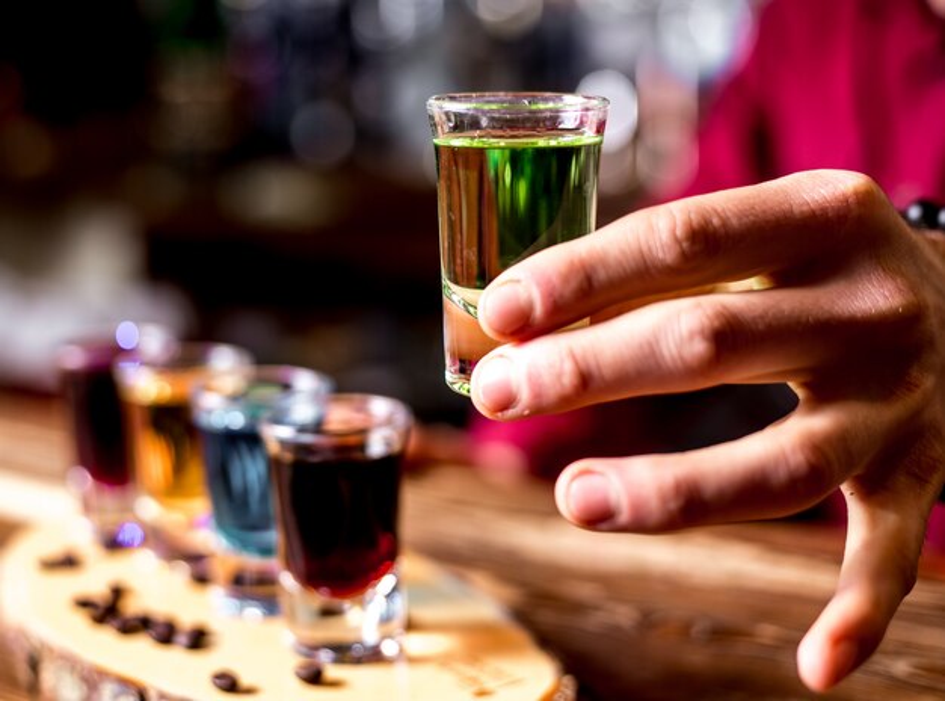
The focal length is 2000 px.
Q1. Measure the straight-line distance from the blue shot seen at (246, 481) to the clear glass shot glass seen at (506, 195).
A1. roughly 18.5 cm

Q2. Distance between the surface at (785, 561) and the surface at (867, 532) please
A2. The distance is about 21.9 cm.

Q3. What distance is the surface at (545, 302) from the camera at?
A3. 43.1 cm or so.

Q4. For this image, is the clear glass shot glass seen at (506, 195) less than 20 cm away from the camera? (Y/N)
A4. N.

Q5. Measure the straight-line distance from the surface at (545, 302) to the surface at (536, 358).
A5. Roughly 1.2 cm.

